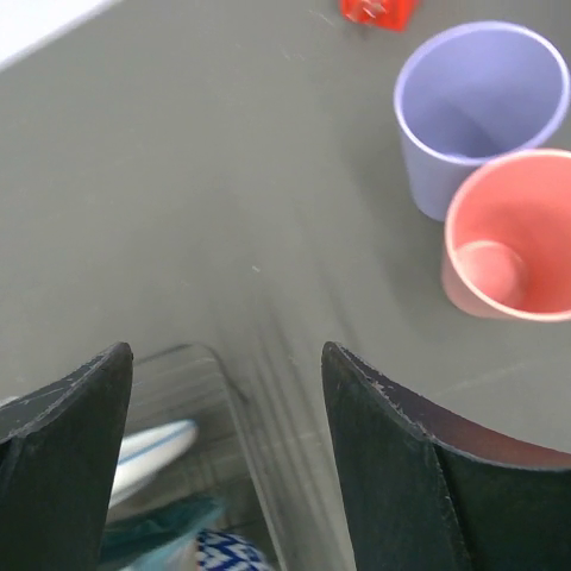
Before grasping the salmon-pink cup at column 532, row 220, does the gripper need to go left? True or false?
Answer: False.
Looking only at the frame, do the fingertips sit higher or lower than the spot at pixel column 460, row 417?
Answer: In the frame, the fingertips appear higher than the spot at pixel column 460, row 417.
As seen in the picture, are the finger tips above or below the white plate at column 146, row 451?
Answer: The finger tips appear above the white plate at column 146, row 451 in the picture.
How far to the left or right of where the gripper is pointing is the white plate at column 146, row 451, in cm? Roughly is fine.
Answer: Best guess: 5 centimeters left.
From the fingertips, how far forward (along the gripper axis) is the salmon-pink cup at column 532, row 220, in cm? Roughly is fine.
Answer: 14 centimeters in the pointing direction.
